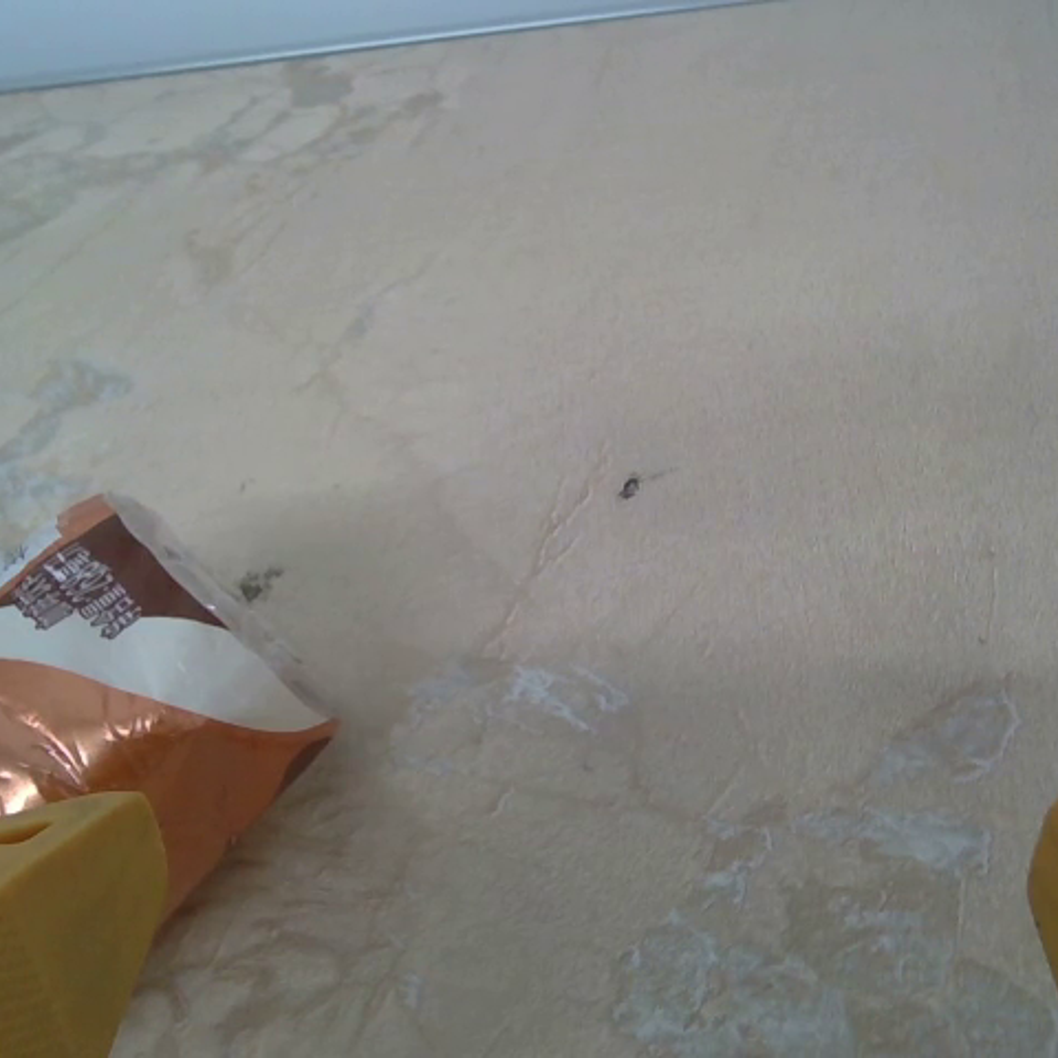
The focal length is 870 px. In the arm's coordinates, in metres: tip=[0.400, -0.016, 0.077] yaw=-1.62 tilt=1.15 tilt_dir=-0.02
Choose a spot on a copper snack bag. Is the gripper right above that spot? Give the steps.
Copper snack bag: at (87, 684)
Going straight down, the gripper lands at: (624, 972)
Offset right in the picture ≈ -0.069 m
Offset up in the picture ≈ 0.023 m
Picture right, in the arm's axes = (cos(yaw), sin(yaw)) = (cos(-1.62), sin(-1.62)) = (-0.049, -0.999)
Picture up, in the arm's axes = (-sin(yaw), cos(yaw)) = (0.999, -0.049)
Move = offset right × picture right + offset up × picture up = -0.069 × (-0.049, -0.999) + 0.023 × (0.999, -0.049) = (0.026, 0.068) m
Target = tip + move = (0.400, -0.016) + (0.026, 0.068) = (0.426, 0.052) m
Distance to move = √(0.026² + 0.068²) = 0.073 m
Lined up (within 0.02 m)? 0.073 ≥ 0.02, so no
